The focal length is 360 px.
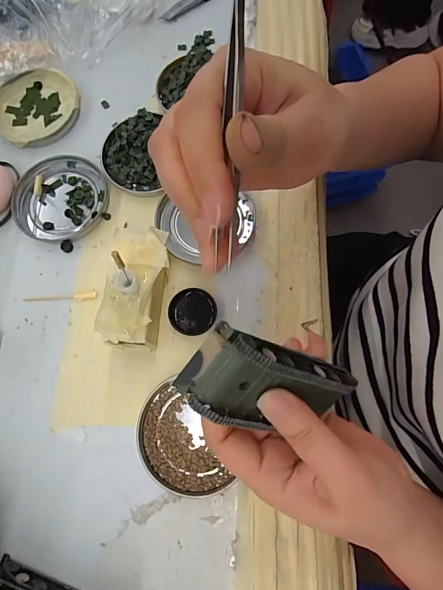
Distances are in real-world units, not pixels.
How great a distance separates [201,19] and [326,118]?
0.942 ft

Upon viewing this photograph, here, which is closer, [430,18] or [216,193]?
[216,193]

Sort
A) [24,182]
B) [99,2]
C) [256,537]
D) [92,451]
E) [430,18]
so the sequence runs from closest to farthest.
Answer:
[256,537] < [92,451] < [24,182] < [99,2] < [430,18]

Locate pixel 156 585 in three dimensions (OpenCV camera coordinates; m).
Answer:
(-0.042, 0.187, 0.229)

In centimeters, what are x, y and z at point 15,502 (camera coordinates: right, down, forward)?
(-14.3, 14.4, 24.8)

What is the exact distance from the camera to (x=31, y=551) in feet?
0.784

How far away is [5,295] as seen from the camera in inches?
11.39

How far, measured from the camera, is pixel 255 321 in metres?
0.271

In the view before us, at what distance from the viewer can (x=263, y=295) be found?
0.909ft

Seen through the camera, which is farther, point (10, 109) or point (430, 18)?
point (430, 18)

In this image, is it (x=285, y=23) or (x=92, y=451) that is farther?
(x=285, y=23)

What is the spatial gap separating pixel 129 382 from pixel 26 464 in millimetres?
91

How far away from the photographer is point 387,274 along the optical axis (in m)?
0.298

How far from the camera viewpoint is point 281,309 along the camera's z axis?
0.897 ft

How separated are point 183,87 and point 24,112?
5.97 inches

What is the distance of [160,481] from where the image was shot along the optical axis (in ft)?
0.787

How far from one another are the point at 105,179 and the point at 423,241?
0.838 ft

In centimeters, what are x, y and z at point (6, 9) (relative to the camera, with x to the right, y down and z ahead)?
(-20.3, -26.9, 33.7)

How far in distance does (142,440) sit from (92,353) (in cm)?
7.5

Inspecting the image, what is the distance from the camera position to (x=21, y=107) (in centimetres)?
33.8

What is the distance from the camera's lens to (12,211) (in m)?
0.296

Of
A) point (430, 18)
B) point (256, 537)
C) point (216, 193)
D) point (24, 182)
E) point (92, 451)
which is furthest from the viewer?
point (430, 18)

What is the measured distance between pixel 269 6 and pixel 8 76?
257 millimetres
